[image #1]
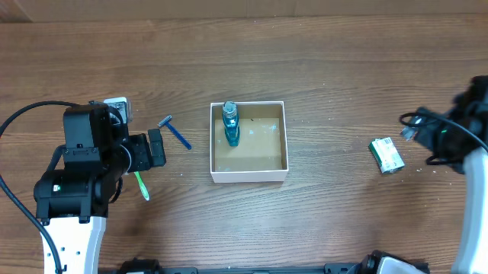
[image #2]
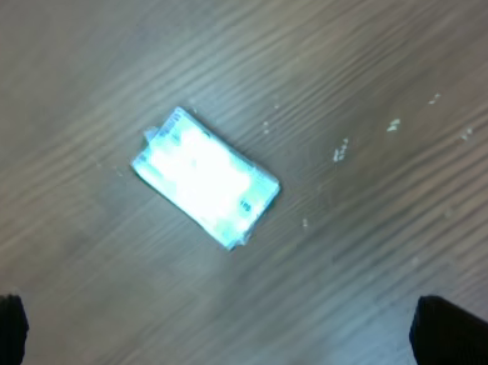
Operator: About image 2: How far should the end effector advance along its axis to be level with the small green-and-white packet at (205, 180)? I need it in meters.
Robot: 0.167 m.
